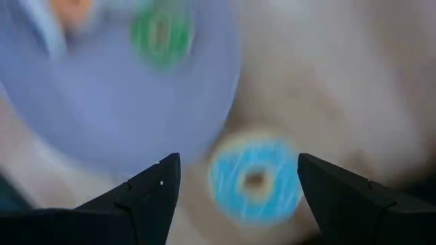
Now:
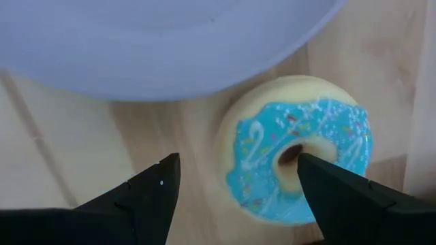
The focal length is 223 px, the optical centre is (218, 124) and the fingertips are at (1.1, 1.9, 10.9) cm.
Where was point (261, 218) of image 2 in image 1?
[245, 220]
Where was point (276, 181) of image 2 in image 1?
[242, 195]
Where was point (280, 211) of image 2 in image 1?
[253, 213]
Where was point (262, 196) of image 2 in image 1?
[237, 206]
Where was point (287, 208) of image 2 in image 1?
[257, 212]
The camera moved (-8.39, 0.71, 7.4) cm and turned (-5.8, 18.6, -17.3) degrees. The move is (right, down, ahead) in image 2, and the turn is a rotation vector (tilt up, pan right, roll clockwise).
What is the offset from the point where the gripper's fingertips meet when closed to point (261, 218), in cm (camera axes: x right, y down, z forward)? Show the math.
Same point in image 1: (245, 220)
Lens distortion: small
Without the rotation = (245, 220) rotated by (5.8, -18.6, 17.3) degrees = (147, 190)
Parallax in x = 147 - 261 = -114 px
Pixels from centre = 147 - 218 = -71 px
Depth = (focal length * move right - pixels from centre * move ahead) / parallax = (223 * (-8.39) - (-71) * 7.4) / (-114) = (-1870.97 - (-525.4)) / (-114) = -1345.57 / (-114) = 11.8 cm
Right of the camera = (x - centre x) * depth / focal length = (261 - 218) * 11.8 / 223 = 2.3 cm
Down from the camera = (y - centre y) * depth / focal length = (218 - 124) * 11.8 / 223 = 5.0 cm
Offset = (right, down, depth) - fingertips = (2.3, 5.0, 11.8) - (1.1, 1.9, 10.9) = (1.2, 3.1, 0.9) cm
Would closing now pinch that exact spot? no
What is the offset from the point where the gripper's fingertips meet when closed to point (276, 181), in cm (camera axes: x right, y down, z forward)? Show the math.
Same point in image 1: (242, 195)
Lens distortion: small
Without the rotation = (242, 195) rotated by (5.8, -18.6, 17.3) degrees = (151, 166)
Parallax in x = 151 - 276 = -125 px
Pixels from centre = 151 - 218 = -67 px
Depth = (focal length * move right - pixels from centre * move ahead) / parallax = (223 * (-8.39) - (-67) * 7.4) / (-125) = (-1870.97 - (-495.8)) / (-125) = -1375.17 / (-125) = 11.0 cm
Right of the camera = (x - centre x) * depth / focal length = (276 - 218) * 11.0 / 223 = 2.9 cm
Down from the camera = (y - centre y) * depth / focal length = (181 - 124) * 11.0 / 223 = 2.8 cm
Offset = (right, down, depth) - fingertips = (2.9, 2.8, 11.0) - (1.1, 1.9, 10.9) = (1.8, 0.9, 0.1) cm
Would closing now pinch that exact spot? yes
